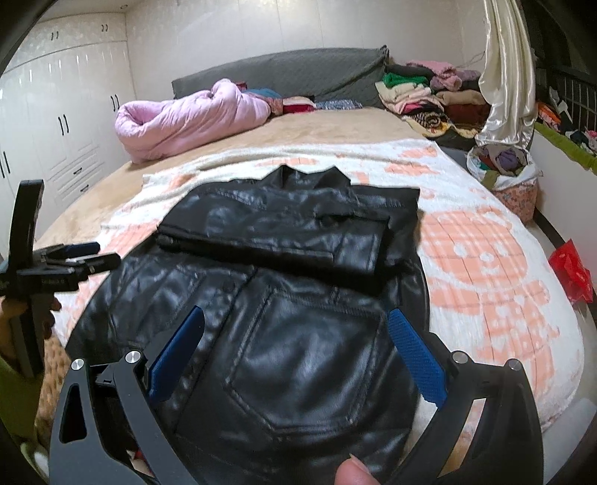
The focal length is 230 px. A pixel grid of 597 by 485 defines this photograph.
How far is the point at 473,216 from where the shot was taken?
0.330 metres

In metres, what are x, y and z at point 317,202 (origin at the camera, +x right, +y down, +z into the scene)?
(0.032, -0.067, 0.348)

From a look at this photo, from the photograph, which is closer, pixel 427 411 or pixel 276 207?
pixel 427 411

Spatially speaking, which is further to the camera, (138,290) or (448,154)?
(448,154)

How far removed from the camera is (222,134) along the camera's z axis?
106.8 cm

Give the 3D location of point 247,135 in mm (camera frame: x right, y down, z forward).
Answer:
(-249, -553, 1047)

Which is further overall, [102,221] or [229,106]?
[229,106]

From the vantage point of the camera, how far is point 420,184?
1.451 feet

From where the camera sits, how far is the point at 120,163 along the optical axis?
76.35 inches

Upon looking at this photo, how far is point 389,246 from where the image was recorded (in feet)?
0.857

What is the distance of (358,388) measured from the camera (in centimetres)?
15.9

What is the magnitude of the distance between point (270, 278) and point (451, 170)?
1.822 ft

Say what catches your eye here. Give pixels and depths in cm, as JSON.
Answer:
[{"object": "grey padded headboard", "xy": [284, 73], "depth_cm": 162.7}]

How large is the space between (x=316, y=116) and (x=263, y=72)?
922 mm

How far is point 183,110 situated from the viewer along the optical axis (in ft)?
2.948

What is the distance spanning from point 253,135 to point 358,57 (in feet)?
4.612

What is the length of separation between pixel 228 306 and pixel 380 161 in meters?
0.532

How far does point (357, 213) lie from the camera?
284 millimetres
